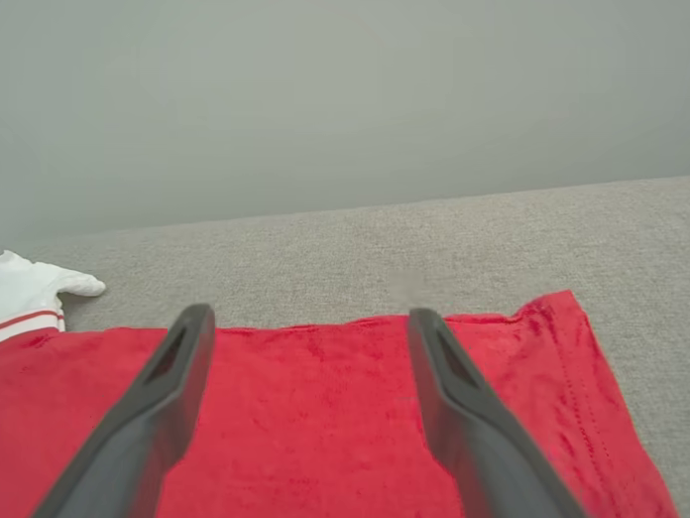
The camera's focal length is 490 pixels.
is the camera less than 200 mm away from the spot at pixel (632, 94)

No

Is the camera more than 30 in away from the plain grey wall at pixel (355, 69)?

No

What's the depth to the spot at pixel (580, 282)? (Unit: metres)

Looks like 0.252 m.

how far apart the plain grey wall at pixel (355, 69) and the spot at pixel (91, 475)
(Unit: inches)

Somewhere around 18.8 in.

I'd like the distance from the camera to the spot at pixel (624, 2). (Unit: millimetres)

It's 435 mm away.

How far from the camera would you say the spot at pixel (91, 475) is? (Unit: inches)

Roughly 2.5 in from the viewpoint.

